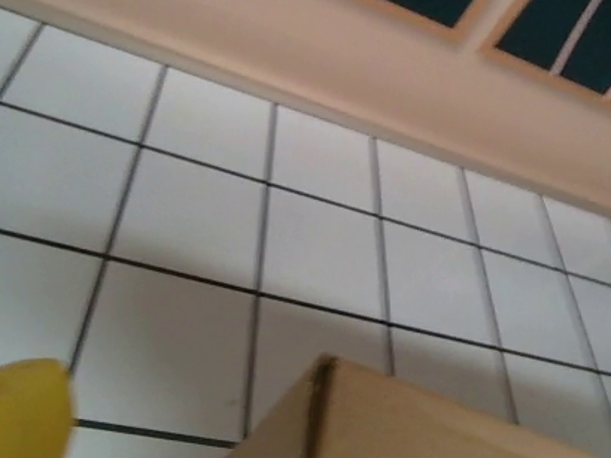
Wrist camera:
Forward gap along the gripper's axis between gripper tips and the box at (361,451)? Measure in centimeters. 5.8 cm
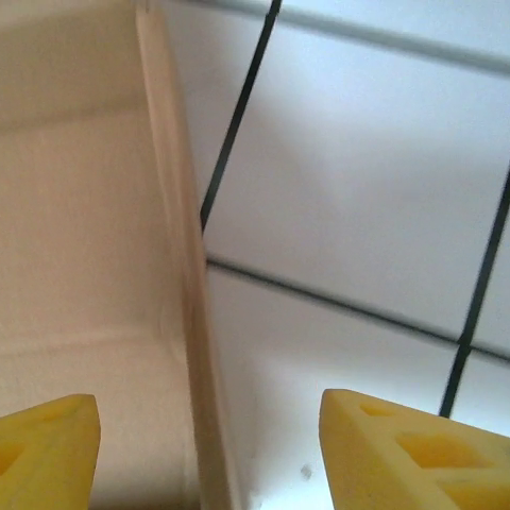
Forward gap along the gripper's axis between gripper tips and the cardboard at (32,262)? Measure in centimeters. 7.7 cm
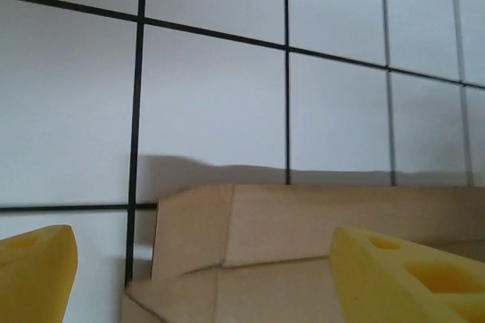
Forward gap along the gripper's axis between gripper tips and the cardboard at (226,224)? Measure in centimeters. 8.3 cm
